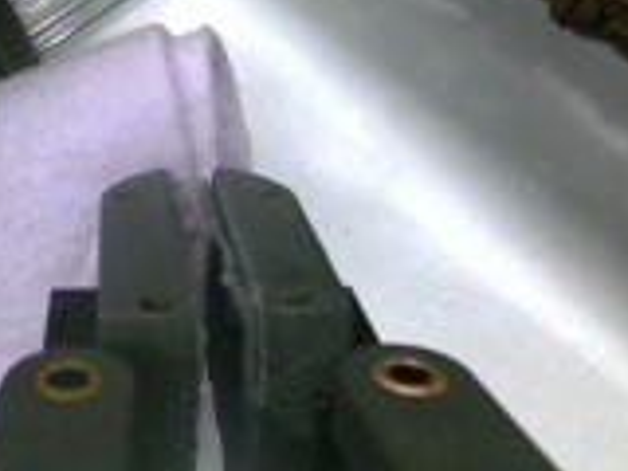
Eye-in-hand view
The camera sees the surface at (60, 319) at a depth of 7.4 centimetres.
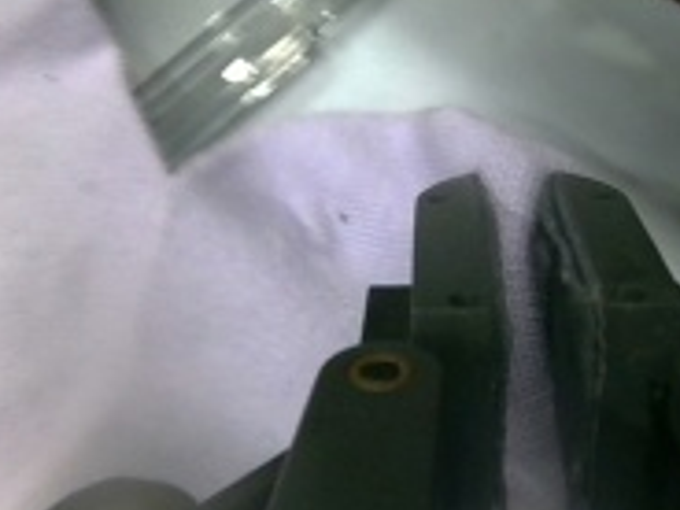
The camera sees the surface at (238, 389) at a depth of 9.5 centimetres.
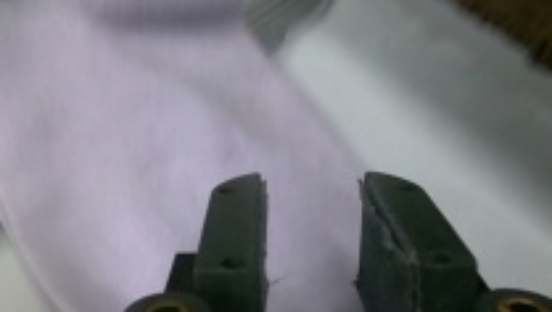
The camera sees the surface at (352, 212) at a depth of 11.4 centimetres.
